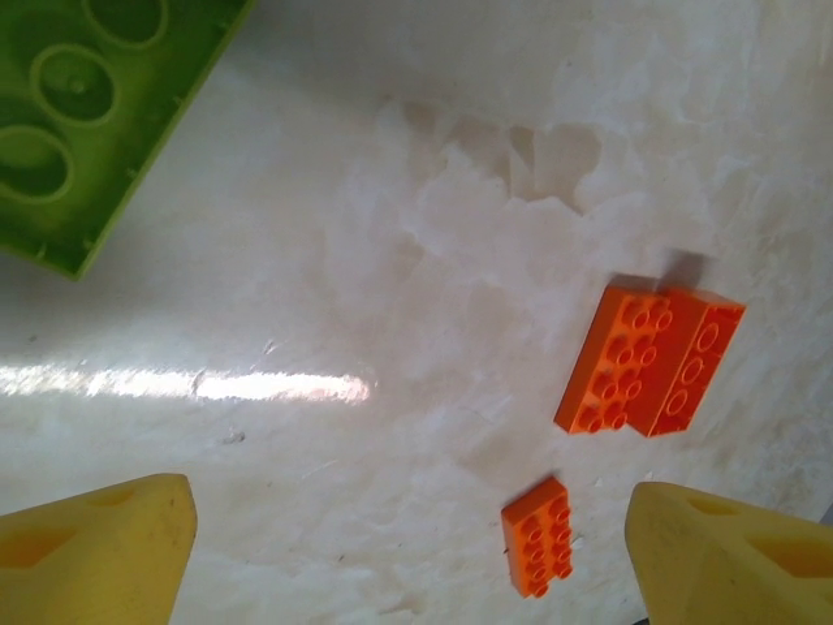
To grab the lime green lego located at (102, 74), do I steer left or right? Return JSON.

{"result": "left"}

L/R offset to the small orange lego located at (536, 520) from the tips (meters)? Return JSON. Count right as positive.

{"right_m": 0.056}

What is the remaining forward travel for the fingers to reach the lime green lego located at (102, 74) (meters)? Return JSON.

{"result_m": 0.029}

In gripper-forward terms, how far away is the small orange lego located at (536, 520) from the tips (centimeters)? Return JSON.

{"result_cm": 9.7}

